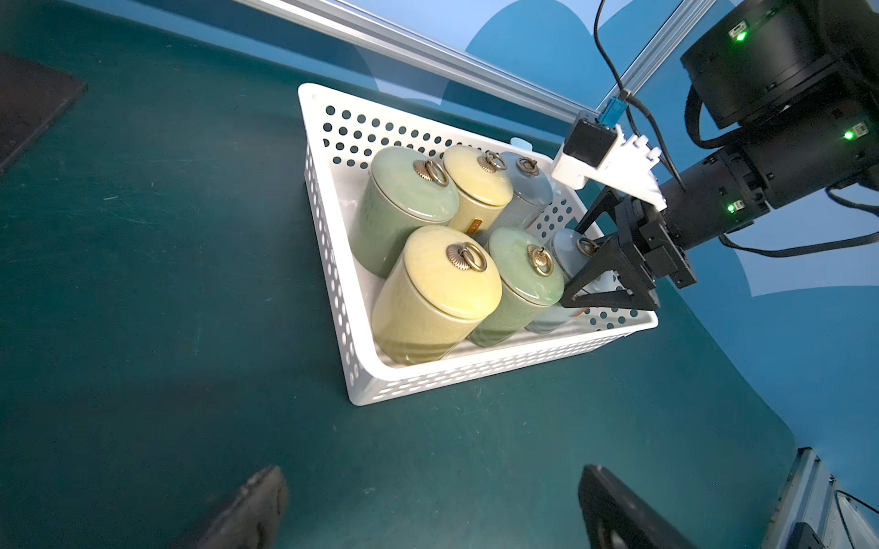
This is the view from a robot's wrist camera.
What's the left-right and up-down distance between where the gripper is pointing and the white perforated basket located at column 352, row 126 (inches)? Roughly is fine. Number only. Count right and down as positive. (-3, -4)
The gripper tips — how far from the yellow-green canister located at column 441, row 290 (inches)? Roughly is fine. Number only. 5
Does the TCP fall short of the white perforated basket after 20 inches along its heading? Answer yes or no. no
